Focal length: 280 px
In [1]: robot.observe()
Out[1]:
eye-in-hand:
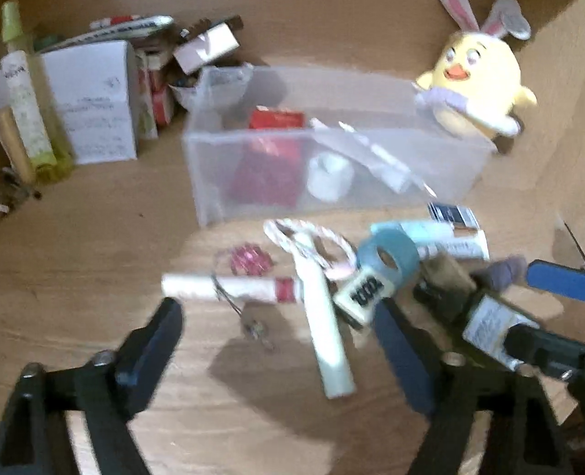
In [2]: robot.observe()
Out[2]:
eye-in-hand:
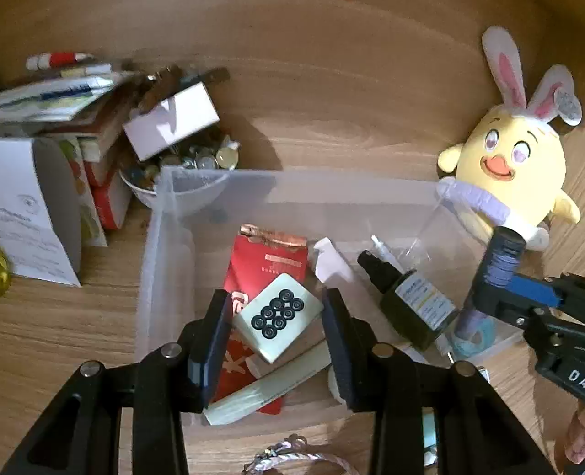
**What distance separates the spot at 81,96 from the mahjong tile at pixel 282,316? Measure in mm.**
176

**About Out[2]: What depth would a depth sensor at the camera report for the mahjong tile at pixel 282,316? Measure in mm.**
115

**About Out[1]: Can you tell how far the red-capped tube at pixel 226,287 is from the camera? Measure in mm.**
158

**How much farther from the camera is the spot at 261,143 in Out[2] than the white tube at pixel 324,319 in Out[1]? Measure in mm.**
149

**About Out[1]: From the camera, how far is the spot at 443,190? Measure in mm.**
234

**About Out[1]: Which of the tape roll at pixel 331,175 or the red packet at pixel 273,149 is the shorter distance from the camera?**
red packet

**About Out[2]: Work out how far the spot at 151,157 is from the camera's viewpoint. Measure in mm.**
201

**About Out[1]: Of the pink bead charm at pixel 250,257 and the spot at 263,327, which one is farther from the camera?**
pink bead charm at pixel 250,257

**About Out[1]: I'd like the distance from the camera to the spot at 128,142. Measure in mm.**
248

